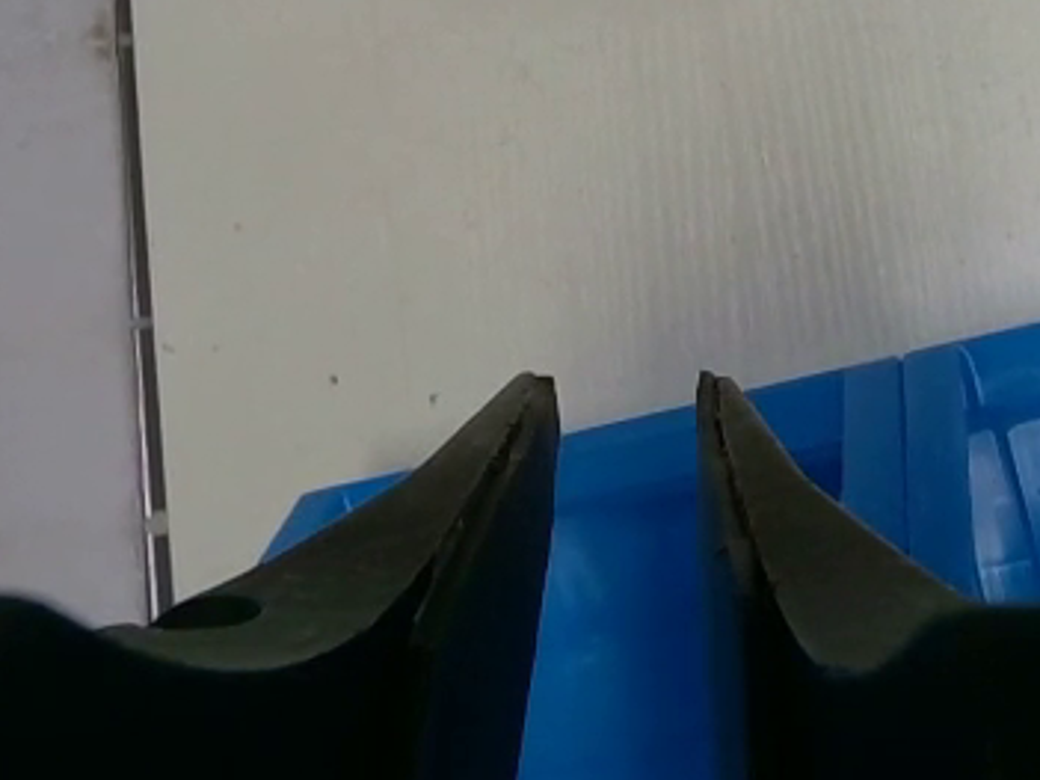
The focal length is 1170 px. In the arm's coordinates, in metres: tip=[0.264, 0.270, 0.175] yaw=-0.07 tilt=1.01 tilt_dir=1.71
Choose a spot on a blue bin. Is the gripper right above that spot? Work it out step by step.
Blue bin: pixel (1023, 458)
Spot straight below the gripper: (796, 398)
Gap right in the image ≈ 0.046 m
Gap up in the image ≈ -0.015 m
Image right, in the arm's axes = (cos(yaw), sin(yaw)) = (cos(-0.07), sin(-0.07)) = (0.998, -0.070)
Image up, in the arm's axes = (-sin(yaw), cos(yaw)) = (0.070, 0.998)
Move = gap right × image right + gap up × image up = 0.046 × (0.998, -0.070) + (-0.015) × (0.070, 0.998) = (0.045, -0.018) m
New position = tip + move = (0.264, 0.270) + (0.045, -0.018) = (0.309, 0.252) m
Length of the move = √(0.045² + (-0.018)²) = 0.048 m
Lined up (within 0.02 m)? 0.048 ≥ 0.02, so no
